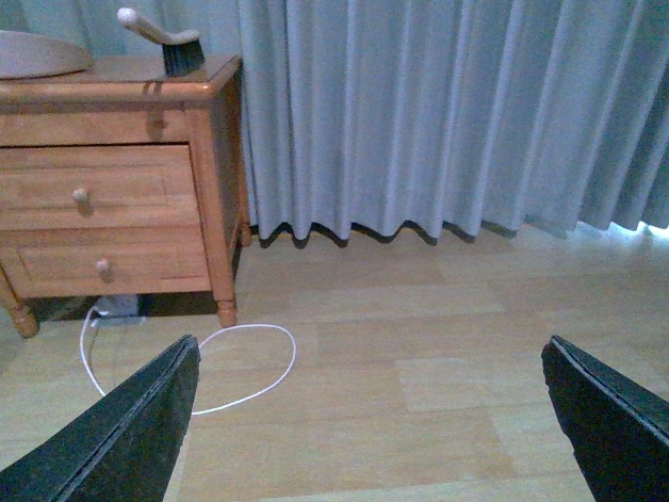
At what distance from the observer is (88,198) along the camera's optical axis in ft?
2.405

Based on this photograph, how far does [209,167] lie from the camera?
72.7cm

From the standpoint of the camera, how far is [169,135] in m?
0.692

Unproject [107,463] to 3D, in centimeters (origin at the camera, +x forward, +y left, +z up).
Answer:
(6.7, 3.6, -3.4)

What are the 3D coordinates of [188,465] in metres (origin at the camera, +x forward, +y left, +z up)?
(0.658, 0.231, -0.337)

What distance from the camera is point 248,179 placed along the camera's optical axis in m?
1.079

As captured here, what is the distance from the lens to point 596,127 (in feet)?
3.185

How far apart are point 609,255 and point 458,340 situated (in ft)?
1.945

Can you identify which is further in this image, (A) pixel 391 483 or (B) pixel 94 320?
(B) pixel 94 320

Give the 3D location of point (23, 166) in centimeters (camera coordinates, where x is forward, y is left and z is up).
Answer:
(70.0, 51.7, 14.0)

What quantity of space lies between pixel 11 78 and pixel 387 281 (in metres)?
0.844

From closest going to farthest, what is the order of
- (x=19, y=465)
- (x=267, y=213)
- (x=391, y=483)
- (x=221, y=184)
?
(x=19, y=465)
(x=391, y=483)
(x=221, y=184)
(x=267, y=213)

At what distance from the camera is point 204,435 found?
704 millimetres

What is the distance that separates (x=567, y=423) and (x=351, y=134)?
92.6 centimetres

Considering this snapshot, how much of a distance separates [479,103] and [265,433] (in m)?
0.826

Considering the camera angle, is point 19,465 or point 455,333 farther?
point 455,333

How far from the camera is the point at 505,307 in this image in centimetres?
99.9

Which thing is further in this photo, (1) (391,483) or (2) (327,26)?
(2) (327,26)

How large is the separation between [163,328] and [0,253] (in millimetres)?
329

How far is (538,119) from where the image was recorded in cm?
95.2

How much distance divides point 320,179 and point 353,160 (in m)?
0.100

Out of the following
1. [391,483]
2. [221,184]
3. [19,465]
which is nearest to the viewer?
[19,465]

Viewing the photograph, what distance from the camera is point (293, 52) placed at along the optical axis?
2.906 ft
